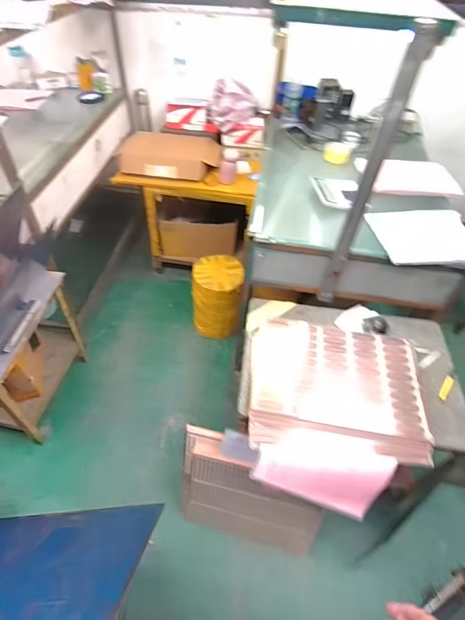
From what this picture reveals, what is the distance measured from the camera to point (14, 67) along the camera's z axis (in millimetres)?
1524

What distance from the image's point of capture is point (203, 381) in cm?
156.6

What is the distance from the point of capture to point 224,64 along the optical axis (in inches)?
61.76

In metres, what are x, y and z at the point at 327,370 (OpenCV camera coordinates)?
(0.263, 0.166, 1.025)

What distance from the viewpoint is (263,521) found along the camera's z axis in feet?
3.772

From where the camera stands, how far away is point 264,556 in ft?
3.731

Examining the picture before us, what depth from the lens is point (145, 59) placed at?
61.65 inches

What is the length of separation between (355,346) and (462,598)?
27.72 inches

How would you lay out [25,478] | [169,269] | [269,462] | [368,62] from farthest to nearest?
[169,269]
[368,62]
[25,478]
[269,462]

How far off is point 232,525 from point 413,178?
51.69 inches

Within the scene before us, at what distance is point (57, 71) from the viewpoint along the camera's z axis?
1625mm

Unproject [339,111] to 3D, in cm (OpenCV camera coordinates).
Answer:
(46.2, -86.6, 155.3)

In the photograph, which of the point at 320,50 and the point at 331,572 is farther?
the point at 320,50

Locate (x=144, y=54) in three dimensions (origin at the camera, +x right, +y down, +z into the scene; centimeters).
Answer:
(-39.9, -114.9, 155.3)

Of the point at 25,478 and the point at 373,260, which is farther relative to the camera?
the point at 25,478

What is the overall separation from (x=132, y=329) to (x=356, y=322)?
1.005m

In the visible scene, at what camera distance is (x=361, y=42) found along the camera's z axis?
1385 millimetres

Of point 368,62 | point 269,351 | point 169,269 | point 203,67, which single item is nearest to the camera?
point 269,351

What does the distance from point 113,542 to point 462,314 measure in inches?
73.20

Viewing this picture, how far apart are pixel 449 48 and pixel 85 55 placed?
1.629 meters

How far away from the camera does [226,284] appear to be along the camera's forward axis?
1.477 meters

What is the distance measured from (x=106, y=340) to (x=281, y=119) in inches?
49.01

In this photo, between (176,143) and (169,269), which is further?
(169,269)
